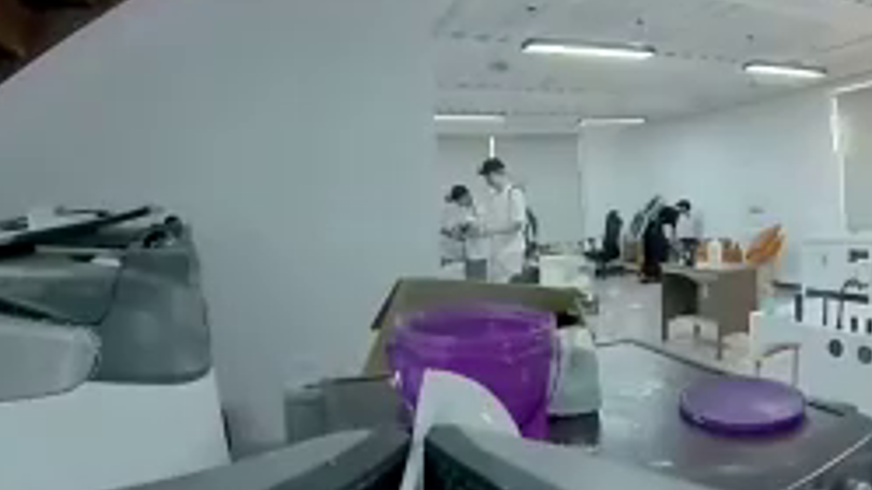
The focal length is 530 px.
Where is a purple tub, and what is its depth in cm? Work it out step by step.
Position in the image: (495, 344)
Opposite edges: (392, 350), (551, 375)
Size in the image = √((551 - 392)² + (375 - 350)²) = 161 px
True size ≈ 15.0 cm
Distance from the camera = focal length · true size / size in the image = 530 · 15.0 / 161 = 49.4 cm
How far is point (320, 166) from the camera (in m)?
1.702
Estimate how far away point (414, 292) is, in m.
1.309
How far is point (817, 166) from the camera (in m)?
4.473
